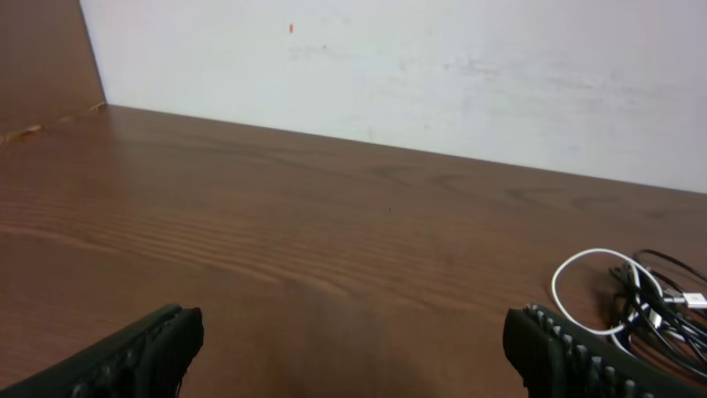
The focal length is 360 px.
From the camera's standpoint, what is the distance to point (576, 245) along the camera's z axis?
0.420 meters

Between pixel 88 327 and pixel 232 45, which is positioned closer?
pixel 88 327

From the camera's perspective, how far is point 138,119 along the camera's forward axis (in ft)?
1.980

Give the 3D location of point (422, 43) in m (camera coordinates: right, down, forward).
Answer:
(0.096, -0.228, 0.523)

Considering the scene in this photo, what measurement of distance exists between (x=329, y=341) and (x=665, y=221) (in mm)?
501

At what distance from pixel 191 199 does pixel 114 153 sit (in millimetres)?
175

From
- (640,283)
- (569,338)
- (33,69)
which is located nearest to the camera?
(569,338)

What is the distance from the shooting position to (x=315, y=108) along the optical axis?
1.960 feet

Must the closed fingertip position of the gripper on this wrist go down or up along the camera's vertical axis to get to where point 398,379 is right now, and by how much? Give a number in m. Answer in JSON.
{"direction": "down", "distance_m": 0.096}

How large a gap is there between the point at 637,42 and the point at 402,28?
12.65 inches

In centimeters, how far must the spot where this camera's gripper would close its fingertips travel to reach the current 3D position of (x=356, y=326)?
20.9

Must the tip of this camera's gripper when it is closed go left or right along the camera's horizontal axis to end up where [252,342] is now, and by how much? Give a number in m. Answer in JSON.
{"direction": "left", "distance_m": 0.078}

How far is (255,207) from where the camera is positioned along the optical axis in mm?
423

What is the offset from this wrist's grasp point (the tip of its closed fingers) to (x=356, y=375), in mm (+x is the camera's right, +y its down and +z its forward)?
(1, 93, 162)

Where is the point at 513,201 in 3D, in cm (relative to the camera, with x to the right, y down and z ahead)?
(21.6, 0.3, 49.4)

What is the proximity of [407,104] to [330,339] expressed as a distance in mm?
404

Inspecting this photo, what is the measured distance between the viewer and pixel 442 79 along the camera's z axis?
54.4cm

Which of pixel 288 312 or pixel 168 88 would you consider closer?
pixel 288 312

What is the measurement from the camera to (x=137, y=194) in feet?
1.380

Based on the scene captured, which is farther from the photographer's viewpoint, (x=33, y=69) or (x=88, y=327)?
(x=33, y=69)

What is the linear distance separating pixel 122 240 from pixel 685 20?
2.379 feet

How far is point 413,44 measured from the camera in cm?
52.5

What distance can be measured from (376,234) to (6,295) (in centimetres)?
32.5

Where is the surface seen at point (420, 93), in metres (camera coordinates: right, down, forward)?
(0.099, -0.166, 0.560)

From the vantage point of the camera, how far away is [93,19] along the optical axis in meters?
0.574

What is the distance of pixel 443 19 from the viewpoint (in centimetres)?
50.3

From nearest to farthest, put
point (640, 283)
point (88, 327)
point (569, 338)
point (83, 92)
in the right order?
point (569, 338), point (88, 327), point (640, 283), point (83, 92)
